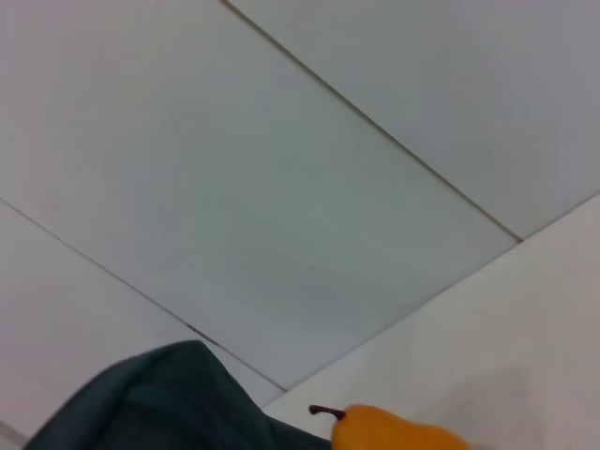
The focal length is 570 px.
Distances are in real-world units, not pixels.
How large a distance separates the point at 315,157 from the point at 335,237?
8.4 cm

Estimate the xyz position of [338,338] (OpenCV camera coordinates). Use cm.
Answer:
(3.4, 11.7, 59.3)

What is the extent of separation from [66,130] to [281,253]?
0.23 metres

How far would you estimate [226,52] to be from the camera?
419 millimetres

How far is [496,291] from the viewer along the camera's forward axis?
17.83 inches

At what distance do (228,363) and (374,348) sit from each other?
20.2 centimetres

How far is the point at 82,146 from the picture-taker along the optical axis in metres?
0.53

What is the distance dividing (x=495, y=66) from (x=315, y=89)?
0.411 ft

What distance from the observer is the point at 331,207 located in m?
0.48

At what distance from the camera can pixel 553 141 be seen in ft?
1.31

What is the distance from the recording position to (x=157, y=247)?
589 mm

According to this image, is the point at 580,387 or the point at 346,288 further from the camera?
the point at 346,288

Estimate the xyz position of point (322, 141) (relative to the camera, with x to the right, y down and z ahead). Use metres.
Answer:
(0.013, -0.067, 0.445)

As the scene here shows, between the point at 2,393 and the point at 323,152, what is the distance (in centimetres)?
77.1

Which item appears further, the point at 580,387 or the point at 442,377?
the point at 442,377

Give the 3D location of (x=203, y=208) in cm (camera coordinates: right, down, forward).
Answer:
(-9.6, -1.7, 53.1)

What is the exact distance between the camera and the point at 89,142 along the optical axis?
1.710 ft

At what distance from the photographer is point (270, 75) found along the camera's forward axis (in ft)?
1.38

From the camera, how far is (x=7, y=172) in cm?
59.0

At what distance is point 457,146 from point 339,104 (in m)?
0.09
